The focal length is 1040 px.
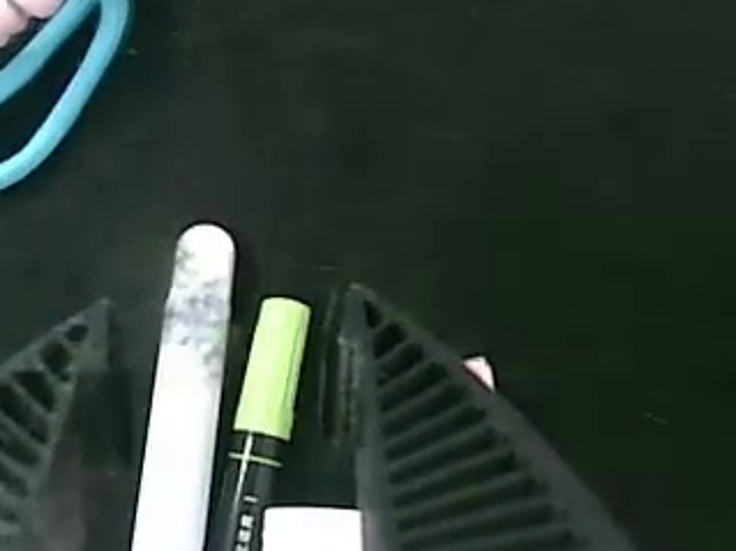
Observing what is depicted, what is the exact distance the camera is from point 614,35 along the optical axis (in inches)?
8.51

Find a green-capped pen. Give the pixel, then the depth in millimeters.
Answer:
[264,399], 191 millimeters

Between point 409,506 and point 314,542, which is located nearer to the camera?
point 409,506

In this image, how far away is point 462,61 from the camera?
218 mm

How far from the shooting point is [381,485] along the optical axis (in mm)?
105

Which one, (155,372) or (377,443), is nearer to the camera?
(377,443)

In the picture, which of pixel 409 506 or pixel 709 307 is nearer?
pixel 409 506

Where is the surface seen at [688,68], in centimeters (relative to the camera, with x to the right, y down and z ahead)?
(6.3, -4.1, 21.2)

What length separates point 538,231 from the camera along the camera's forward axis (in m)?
0.206

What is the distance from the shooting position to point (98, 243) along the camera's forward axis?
0.701 feet

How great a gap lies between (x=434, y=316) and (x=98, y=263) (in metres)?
0.070

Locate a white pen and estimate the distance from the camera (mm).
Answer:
(185, 399), 190 mm

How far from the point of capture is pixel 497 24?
220 mm

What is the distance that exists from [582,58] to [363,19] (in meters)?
0.046

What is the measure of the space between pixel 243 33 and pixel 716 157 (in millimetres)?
100

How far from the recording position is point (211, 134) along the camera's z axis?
21.9 centimetres

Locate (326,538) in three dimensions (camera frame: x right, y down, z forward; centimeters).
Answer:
(-0.7, 4.5, 18.1)

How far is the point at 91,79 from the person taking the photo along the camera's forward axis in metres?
0.216

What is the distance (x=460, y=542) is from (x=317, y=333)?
4.25 inches
